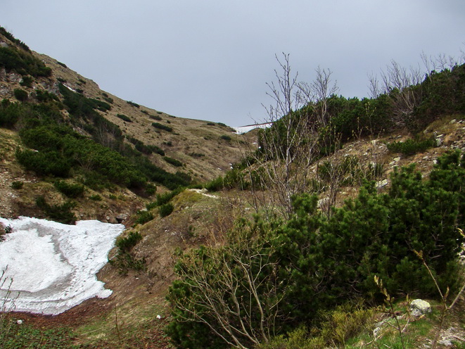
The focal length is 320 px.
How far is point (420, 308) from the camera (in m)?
3.934
